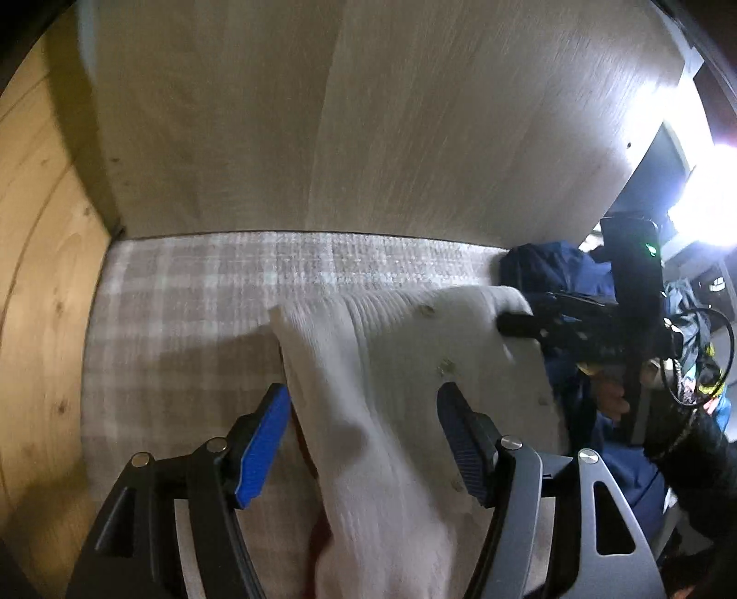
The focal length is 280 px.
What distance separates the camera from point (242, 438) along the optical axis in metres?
0.08

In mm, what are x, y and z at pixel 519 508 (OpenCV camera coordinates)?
(36, 47, 47)

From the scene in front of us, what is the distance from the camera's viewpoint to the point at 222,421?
0.18 m

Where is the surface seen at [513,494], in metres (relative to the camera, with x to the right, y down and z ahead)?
(0.037, 0.046, 0.052)

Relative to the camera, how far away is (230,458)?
70 millimetres

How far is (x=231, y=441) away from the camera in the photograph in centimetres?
7.6

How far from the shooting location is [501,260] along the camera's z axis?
303 mm

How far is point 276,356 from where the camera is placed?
0.21 metres

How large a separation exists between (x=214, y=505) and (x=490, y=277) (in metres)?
0.32

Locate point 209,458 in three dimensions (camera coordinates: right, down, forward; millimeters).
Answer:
(-46, 45, 66)

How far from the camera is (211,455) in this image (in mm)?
68

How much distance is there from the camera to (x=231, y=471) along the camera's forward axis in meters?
0.07

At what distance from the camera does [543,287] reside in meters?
0.27
